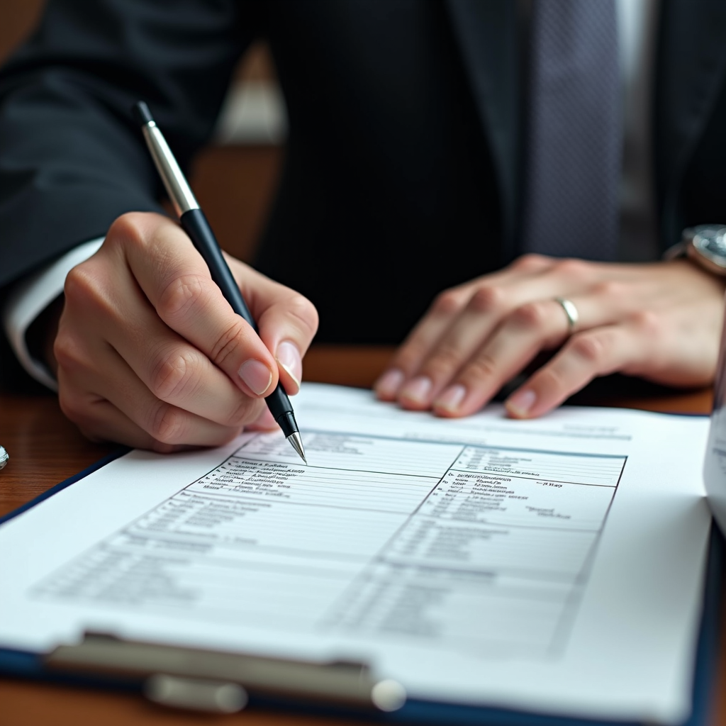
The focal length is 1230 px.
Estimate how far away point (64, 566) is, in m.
0.379
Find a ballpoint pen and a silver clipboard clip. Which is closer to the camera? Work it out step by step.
Ballpoint pen: pixel (210, 254), depth ≈ 48.1 cm
Silver clipboard clip: pixel (224, 676), depth ≈ 32.9 cm
Depths: 32.9 < 48.1
Answer: silver clipboard clip
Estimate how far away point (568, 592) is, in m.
0.359
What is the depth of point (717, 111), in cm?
71.4
